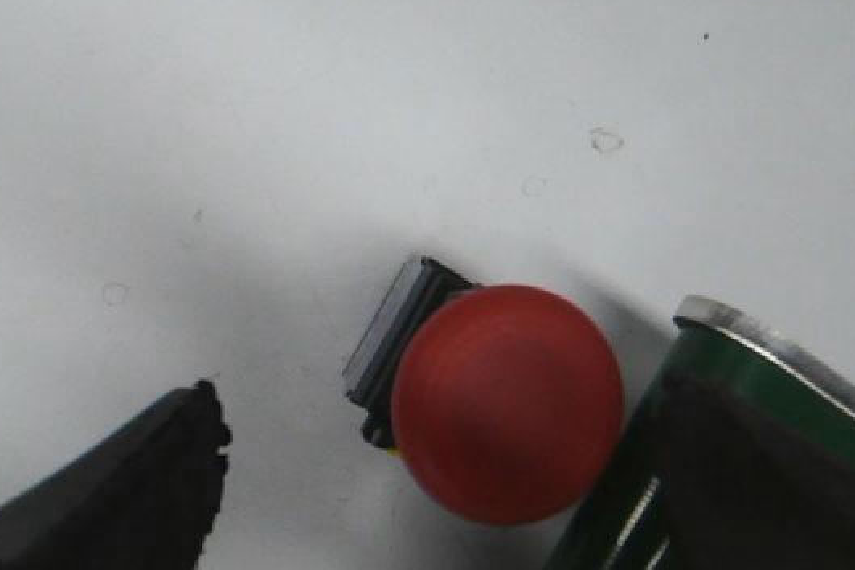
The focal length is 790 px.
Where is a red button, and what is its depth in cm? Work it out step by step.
Position in the image: (508, 405)
Endpoints: (507, 286), (507, 524)
Apparent size = 524 - 286 = 238 px
Actual size: about 3.8 cm
Depth = focal length * actual size / apparent size = 790 * 3.8 / 238 = 12.6 cm
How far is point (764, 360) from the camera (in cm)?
14.1
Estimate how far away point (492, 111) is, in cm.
20.3
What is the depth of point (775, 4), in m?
0.221
